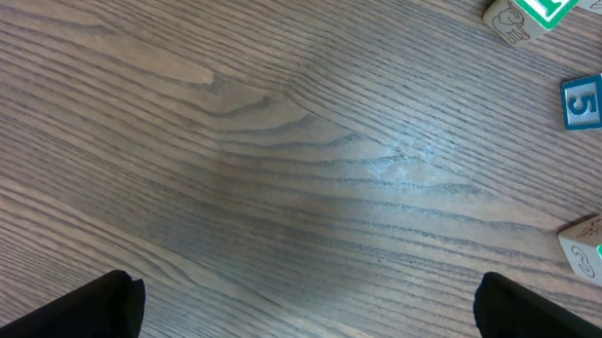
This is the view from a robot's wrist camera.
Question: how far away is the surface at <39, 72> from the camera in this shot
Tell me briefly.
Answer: The surface at <39, 72> sits 223 millimetres from the camera.

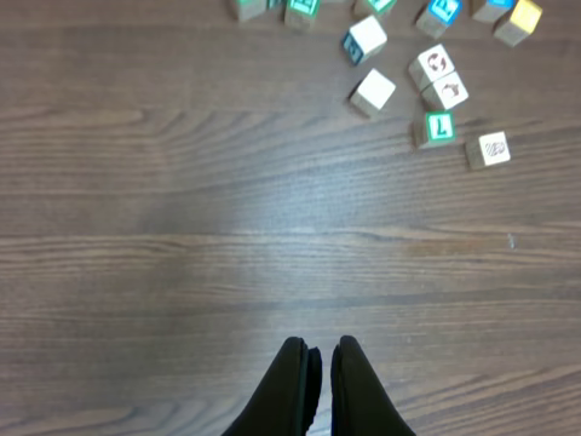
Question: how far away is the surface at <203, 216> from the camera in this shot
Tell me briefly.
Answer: The surface at <203, 216> sits 394 millimetres from the camera.

